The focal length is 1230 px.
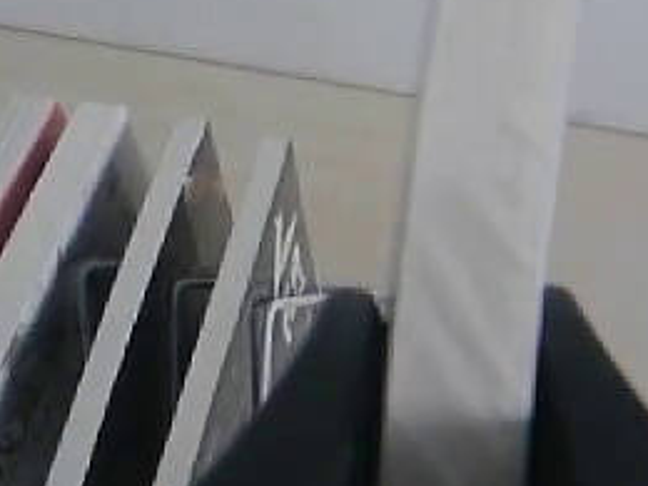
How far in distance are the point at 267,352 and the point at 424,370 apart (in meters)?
0.366

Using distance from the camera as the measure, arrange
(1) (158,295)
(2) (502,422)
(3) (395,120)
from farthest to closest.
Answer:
1. (3) (395,120)
2. (1) (158,295)
3. (2) (502,422)

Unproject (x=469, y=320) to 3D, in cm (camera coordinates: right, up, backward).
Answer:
(1.1, -0.6, -9.3)

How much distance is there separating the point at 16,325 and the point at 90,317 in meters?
0.048

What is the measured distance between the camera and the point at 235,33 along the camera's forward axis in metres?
0.707

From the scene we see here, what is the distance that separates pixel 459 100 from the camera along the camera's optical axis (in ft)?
0.308

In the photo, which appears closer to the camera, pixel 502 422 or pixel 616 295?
pixel 502 422

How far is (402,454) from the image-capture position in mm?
94

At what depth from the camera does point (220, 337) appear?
42.1 cm

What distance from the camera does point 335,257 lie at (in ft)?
2.202

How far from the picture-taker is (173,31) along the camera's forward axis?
0.727 metres

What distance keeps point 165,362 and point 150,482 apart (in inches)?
1.80

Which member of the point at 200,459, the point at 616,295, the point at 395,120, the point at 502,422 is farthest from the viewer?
the point at 395,120

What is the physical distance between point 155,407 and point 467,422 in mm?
388

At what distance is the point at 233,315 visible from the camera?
1.393 ft

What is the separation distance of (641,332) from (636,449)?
556 mm

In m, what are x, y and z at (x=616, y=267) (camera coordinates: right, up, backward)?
(0.154, -0.014, -0.645)

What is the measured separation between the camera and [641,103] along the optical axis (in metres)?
0.651

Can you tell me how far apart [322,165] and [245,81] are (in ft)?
0.261

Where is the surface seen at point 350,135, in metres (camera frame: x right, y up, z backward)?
(0.015, 0.061, -0.708)

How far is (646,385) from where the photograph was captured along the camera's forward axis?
612mm

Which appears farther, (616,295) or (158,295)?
(616,295)

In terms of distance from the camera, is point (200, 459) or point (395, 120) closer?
point (200, 459)
